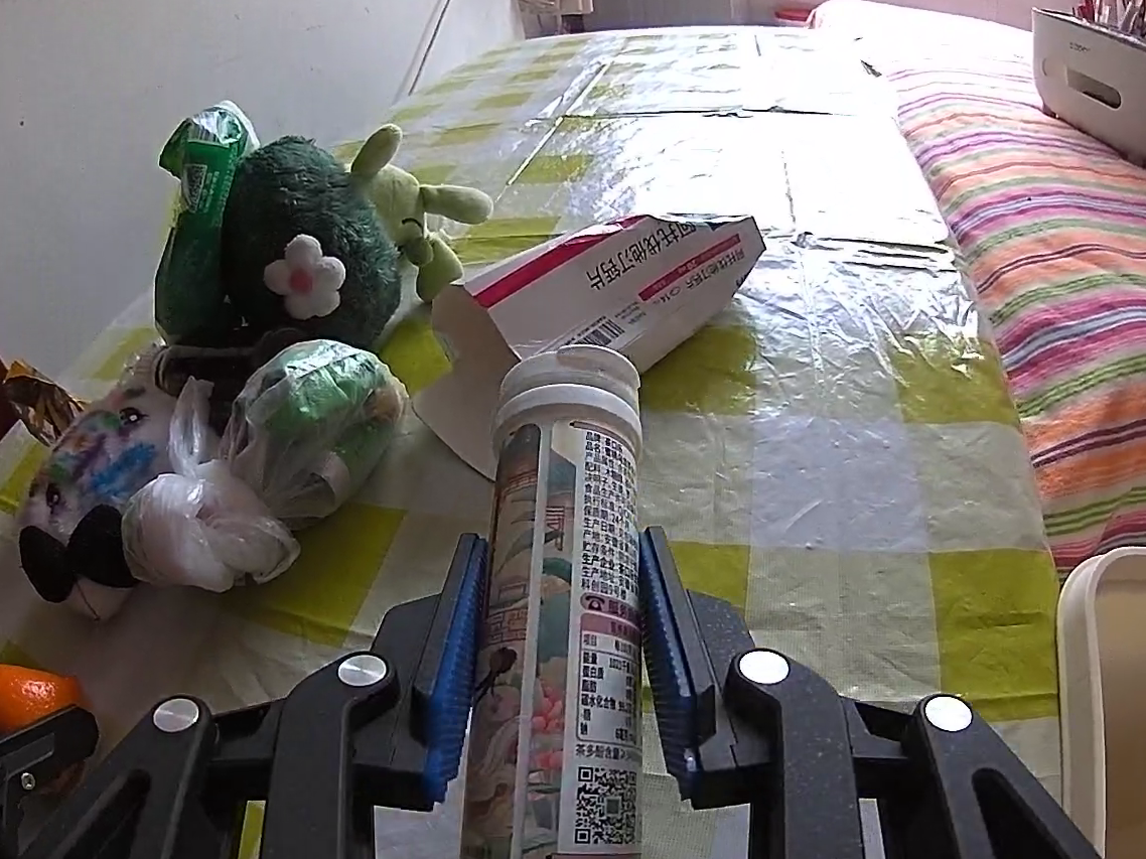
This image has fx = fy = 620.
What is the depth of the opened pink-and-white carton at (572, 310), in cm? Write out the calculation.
Actual size ≈ 14.1 cm
Edges: (420, 415), (709, 216)
Size in pixels = sqrt((709 - 420)^2 + (415 - 216)^2) = 351 px
Distance = focal length * actual size / size in pixels = 620 * 14.1 / 351 = 24.9 cm
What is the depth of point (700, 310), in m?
0.250
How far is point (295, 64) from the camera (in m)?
0.764
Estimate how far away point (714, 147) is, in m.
0.418
